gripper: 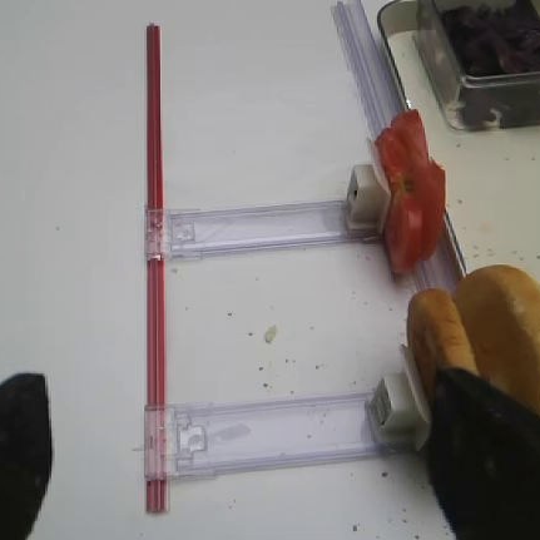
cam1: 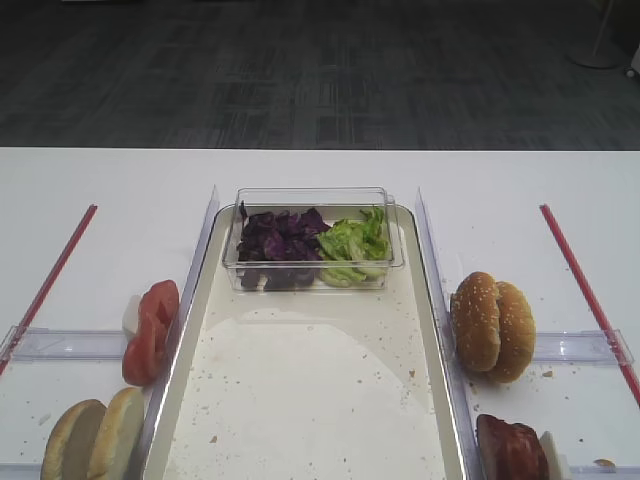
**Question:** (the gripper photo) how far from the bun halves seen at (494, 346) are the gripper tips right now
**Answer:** 0.198 meters.

